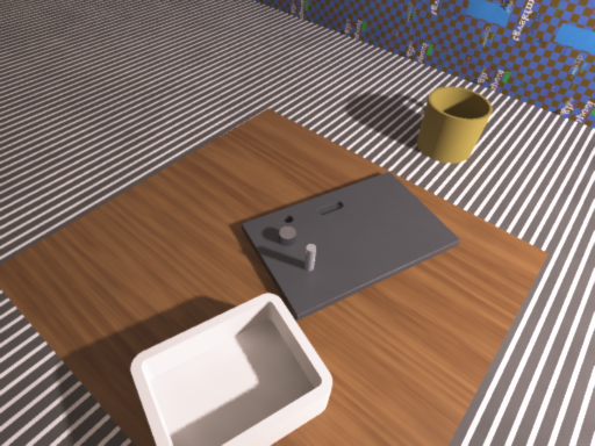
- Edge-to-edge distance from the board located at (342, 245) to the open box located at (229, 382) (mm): 14
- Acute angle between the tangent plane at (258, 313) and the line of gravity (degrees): 0
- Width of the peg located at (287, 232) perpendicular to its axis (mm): 17
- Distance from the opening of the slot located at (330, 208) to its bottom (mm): 4
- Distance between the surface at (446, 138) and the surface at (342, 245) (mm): 209
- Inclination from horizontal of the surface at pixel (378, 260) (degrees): 0
